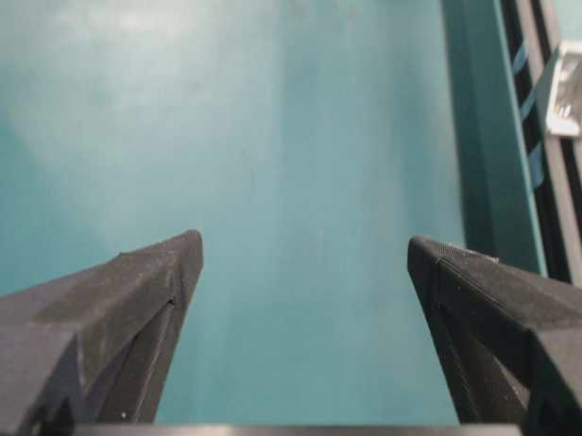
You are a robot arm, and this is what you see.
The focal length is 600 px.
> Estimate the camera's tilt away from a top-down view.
29 degrees
